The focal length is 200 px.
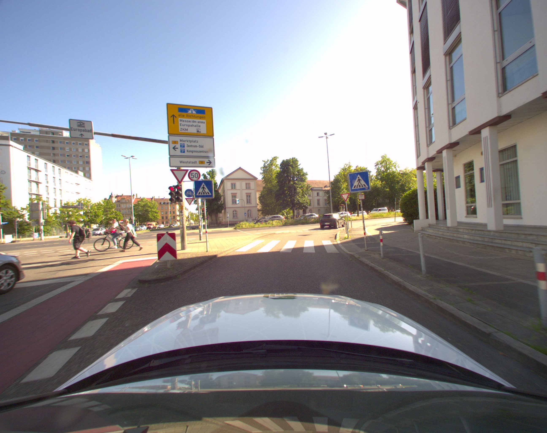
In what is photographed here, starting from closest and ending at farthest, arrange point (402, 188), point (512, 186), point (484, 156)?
point (484, 156) → point (512, 186) → point (402, 188)

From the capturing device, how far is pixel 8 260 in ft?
15.2

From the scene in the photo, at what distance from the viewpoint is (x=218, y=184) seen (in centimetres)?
5595

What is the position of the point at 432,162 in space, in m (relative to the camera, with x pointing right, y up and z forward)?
(9.60, 3.20, 12.69)

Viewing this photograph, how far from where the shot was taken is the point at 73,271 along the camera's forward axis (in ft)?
21.3

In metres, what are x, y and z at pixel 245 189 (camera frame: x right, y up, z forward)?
(-9.06, 7.03, 57.68)

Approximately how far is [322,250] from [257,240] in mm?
4925

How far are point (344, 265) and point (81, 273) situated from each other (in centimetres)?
801

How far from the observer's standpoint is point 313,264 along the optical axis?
6.44m

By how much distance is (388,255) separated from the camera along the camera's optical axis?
6734mm

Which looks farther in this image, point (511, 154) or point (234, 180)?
point (234, 180)

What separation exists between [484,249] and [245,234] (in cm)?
1503

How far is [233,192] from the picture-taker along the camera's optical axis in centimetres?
5662

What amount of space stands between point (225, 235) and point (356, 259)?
13.7 m

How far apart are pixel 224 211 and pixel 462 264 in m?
59.7

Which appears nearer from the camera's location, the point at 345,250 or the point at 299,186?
the point at 345,250

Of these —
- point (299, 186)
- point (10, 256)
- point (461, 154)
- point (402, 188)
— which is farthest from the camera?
point (402, 188)

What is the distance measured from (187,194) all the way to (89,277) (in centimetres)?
906

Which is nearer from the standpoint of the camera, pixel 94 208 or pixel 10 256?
pixel 10 256

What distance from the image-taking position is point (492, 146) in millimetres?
6923

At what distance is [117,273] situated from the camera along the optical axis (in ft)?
19.7

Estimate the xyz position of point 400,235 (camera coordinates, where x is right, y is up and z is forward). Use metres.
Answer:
(6.87, -1.10, 11.41)

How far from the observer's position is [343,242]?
11115 mm
